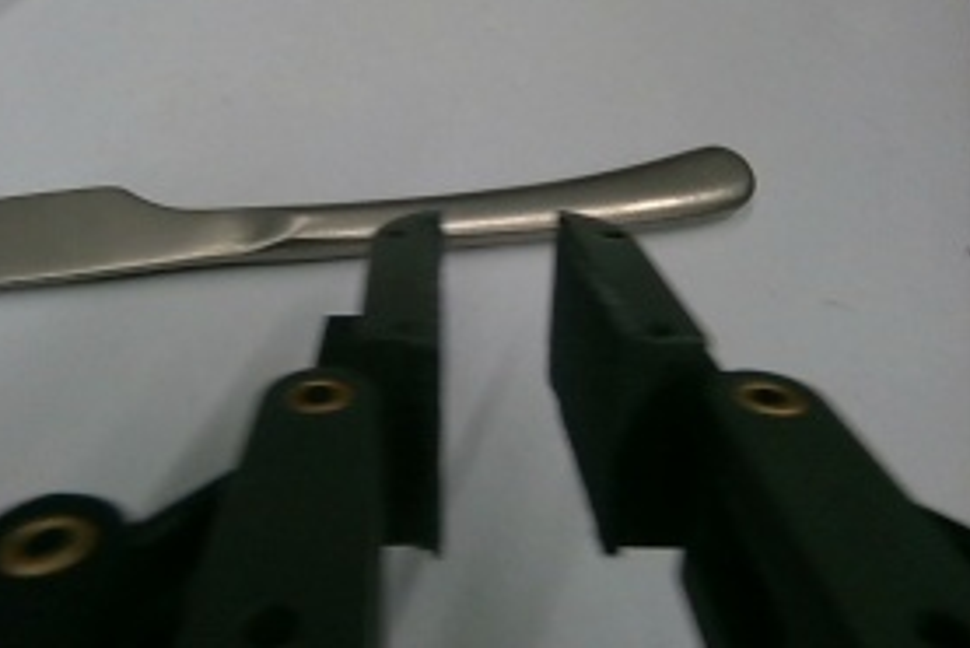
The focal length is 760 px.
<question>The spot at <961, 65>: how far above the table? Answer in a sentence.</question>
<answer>Relative to the table, the height of the spot at <961, 65> is 0.0 inches.</answer>
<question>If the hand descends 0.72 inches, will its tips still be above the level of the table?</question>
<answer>Yes</answer>
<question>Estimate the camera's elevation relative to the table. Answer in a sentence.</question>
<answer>The lens's height over the table is 5.0 inches.</answer>
